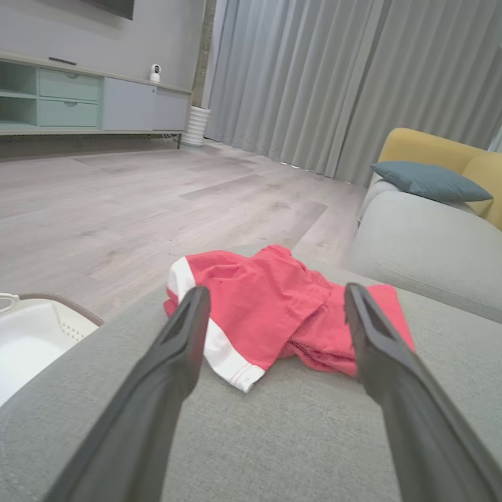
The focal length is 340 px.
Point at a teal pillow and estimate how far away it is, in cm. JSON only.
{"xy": [424, 180], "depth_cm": 169.0}
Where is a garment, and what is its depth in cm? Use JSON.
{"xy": [276, 302], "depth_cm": 32.4}
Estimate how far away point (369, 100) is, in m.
3.468
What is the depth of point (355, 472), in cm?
23.8
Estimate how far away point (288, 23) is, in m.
3.413
